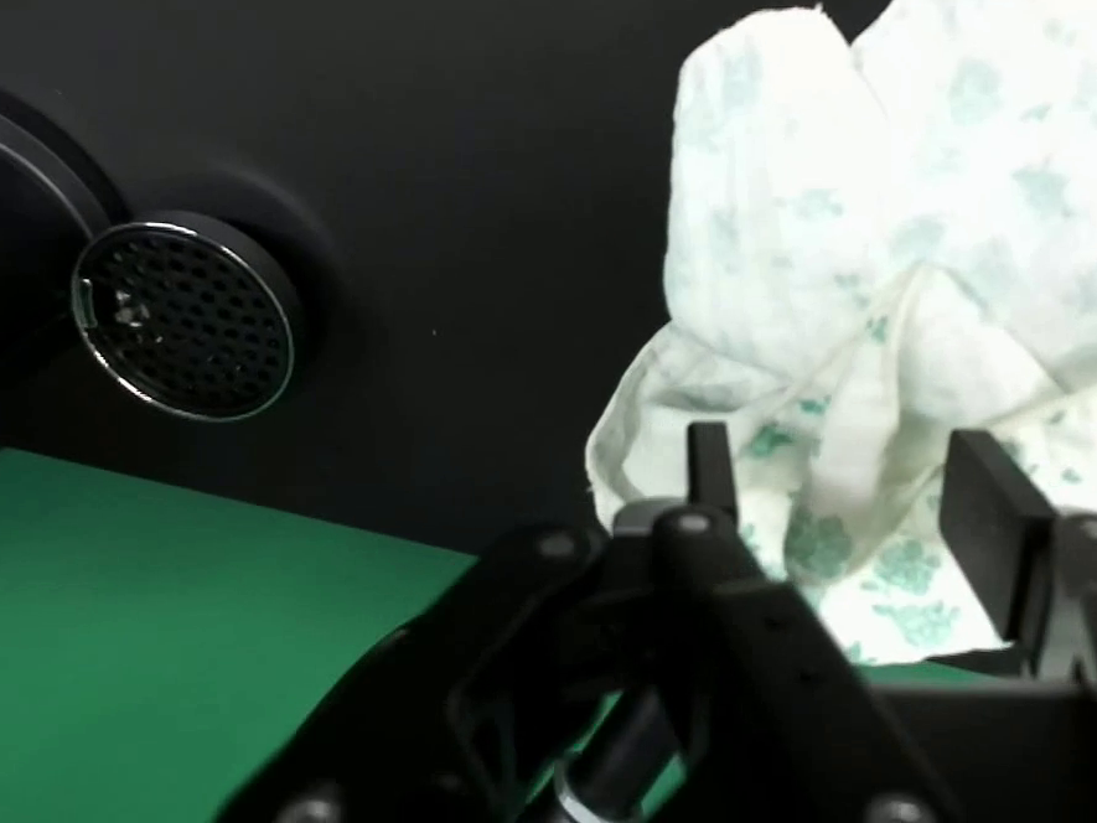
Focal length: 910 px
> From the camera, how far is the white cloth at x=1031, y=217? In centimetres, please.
Roughly 17.7cm
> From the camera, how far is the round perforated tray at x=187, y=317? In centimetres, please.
Roughly 36.3cm
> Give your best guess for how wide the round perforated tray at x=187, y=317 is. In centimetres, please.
Roughly 8.9cm
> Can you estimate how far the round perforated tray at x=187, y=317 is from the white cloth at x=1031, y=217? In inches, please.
Roughly 12.7in
